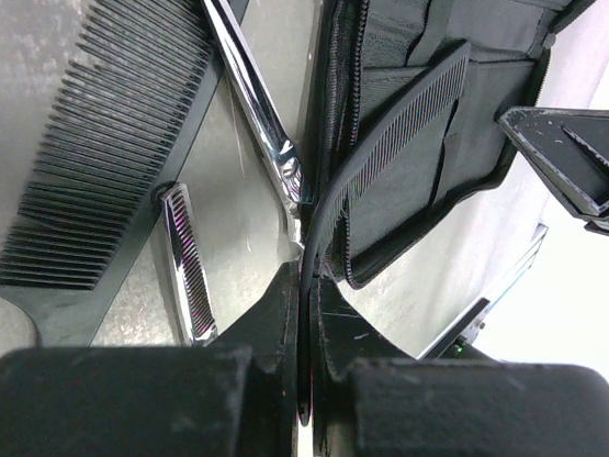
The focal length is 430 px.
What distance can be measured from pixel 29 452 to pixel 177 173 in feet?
0.320

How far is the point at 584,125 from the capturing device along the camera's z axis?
0.830 feet

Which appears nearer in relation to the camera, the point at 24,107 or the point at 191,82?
the point at 24,107

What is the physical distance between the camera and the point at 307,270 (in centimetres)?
13.0

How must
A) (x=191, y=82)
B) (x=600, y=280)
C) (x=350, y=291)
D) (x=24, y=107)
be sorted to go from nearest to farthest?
(x=24, y=107), (x=191, y=82), (x=350, y=291), (x=600, y=280)

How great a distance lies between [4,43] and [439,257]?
30.8 centimetres

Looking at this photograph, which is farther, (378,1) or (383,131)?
(383,131)

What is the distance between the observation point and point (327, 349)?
0.076 metres

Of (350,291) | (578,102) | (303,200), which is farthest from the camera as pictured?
(578,102)

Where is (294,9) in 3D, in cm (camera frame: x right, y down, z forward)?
(-0.3, -6.6, 12.6)

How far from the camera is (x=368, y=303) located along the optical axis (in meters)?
0.272

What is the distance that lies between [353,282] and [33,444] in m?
0.181

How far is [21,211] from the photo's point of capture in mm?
96

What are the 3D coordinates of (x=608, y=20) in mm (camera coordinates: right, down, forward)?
(281, -192, 389)

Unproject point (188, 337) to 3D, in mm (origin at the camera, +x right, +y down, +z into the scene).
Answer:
(-40, 38, 148)

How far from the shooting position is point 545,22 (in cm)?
25.1

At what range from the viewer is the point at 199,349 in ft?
0.114

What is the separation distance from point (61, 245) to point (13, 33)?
0.049 meters

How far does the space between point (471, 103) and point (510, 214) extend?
10.17 inches

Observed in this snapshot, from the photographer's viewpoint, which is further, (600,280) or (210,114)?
(600,280)

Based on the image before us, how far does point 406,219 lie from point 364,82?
0.331 ft

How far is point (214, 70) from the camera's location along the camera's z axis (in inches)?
4.50

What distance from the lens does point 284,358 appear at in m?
0.071
